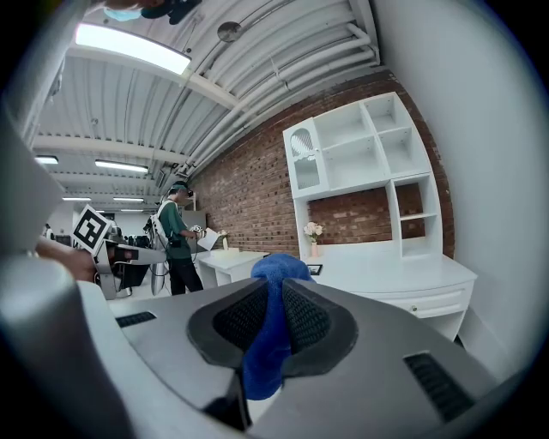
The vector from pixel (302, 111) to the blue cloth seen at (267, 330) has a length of 1.83 meters.
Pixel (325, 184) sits 0.88 meters from the camera.
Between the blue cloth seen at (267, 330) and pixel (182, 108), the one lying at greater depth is pixel (182, 108).
